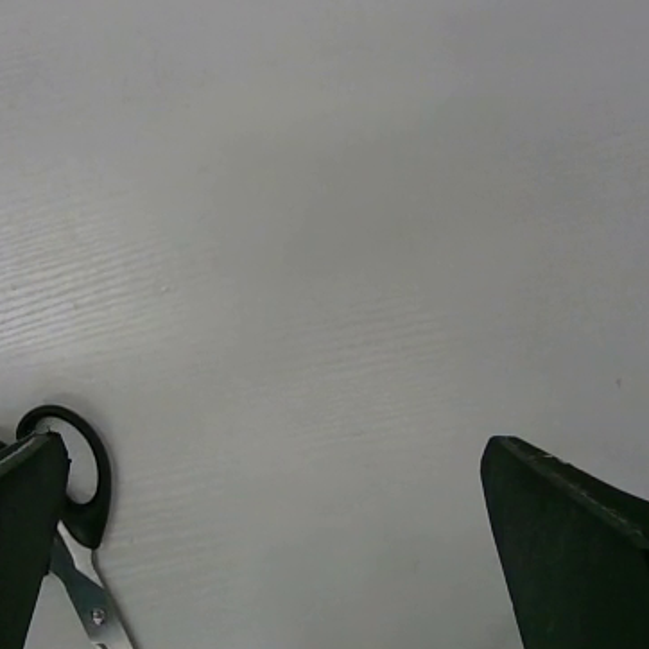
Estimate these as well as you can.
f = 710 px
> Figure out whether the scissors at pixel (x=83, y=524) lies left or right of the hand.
I'm going with left.
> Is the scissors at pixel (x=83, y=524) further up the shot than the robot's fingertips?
No.
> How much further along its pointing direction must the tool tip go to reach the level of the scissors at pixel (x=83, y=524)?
Something like 5.1 cm.
